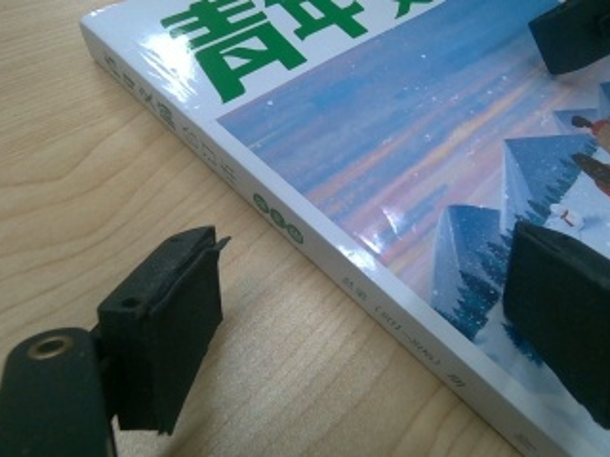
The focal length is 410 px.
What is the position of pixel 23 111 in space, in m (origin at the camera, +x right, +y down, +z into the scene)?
(-0.097, -0.041, 0.145)

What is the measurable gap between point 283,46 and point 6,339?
12.5 centimetres

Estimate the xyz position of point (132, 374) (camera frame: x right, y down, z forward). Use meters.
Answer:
(-0.026, 0.022, 0.063)

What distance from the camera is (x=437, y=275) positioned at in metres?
0.10

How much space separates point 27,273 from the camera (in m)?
0.11

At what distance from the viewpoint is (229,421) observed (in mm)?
96

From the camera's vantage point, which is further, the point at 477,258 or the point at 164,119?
the point at 164,119

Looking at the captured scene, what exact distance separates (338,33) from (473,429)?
0.472ft

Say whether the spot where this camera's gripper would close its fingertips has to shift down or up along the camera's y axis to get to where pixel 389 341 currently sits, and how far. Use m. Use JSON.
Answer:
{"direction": "down", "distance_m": 0.024}

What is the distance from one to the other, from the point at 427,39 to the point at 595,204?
91 mm

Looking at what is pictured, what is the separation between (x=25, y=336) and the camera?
0.10 metres

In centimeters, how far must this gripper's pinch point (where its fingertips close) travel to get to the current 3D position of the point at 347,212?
1.1

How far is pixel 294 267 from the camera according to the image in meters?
0.12

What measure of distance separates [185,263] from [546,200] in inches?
4.14

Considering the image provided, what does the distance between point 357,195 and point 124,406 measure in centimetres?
7.7

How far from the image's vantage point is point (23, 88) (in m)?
0.15

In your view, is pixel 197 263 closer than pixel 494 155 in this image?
Yes

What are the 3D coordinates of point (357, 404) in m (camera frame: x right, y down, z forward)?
(0.013, 0.043, 0.101)

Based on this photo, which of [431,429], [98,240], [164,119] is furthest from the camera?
[164,119]

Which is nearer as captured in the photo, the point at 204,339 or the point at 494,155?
the point at 204,339

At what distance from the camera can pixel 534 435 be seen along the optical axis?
89mm

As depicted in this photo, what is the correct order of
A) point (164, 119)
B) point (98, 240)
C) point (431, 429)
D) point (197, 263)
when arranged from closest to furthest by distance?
point (197, 263) < point (431, 429) < point (98, 240) < point (164, 119)

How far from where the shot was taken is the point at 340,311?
11.4 cm

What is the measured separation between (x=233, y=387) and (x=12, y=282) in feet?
0.21

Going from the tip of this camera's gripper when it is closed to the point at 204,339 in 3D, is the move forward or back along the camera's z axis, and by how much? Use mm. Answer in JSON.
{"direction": "back", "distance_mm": 28}

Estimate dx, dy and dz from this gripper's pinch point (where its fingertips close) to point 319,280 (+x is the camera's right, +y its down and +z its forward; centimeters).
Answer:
(-1.0, 0.9, 0.7)

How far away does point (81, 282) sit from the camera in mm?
112
